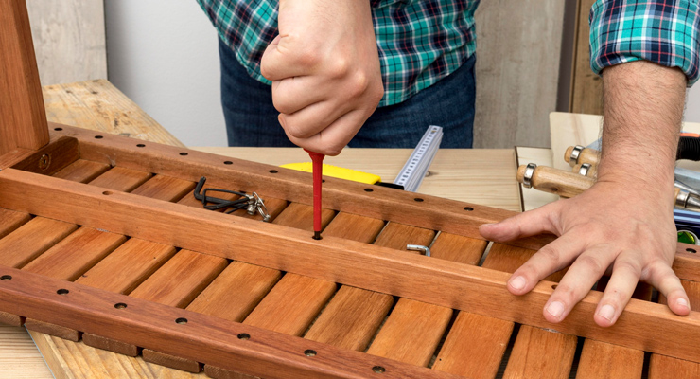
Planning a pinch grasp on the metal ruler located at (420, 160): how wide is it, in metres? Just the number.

0.03

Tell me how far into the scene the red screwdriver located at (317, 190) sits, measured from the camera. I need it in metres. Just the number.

0.99

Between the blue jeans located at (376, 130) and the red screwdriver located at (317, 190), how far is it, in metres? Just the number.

0.49

